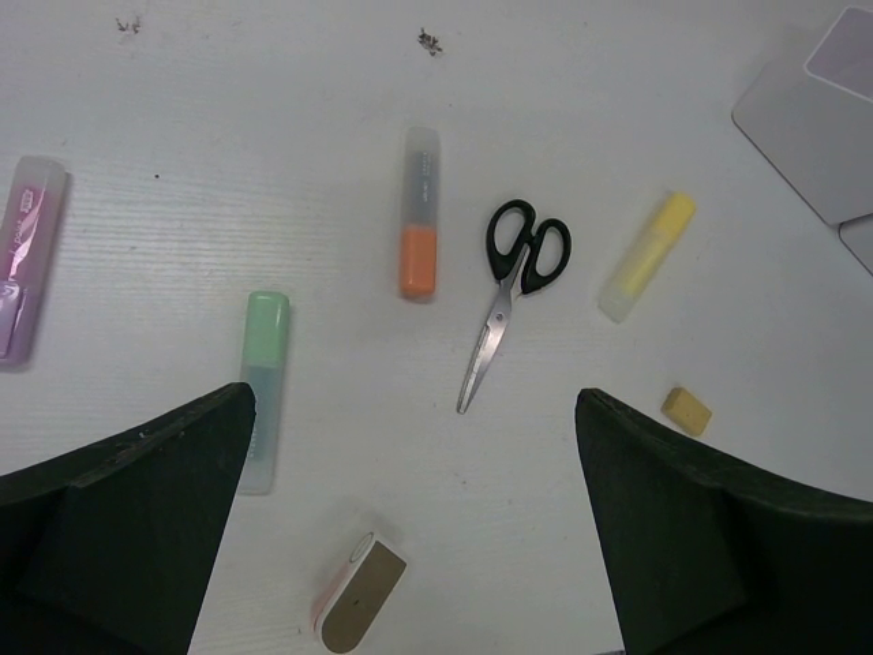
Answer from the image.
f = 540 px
required lateral move for the purple marker at x=27, y=251	Left.
TCP to the purple marker at x=27, y=251 along tool axis	134 millimeters.
sideways move to the beige eraser	194 millimeters to the right.
the yellow marker at x=644, y=254 left or right of hand	Right.
the small block lateral offset from jaws	34 millimeters to the left.
the orange marker at x=419, y=232 distance (gripper tips)	218 millimeters.
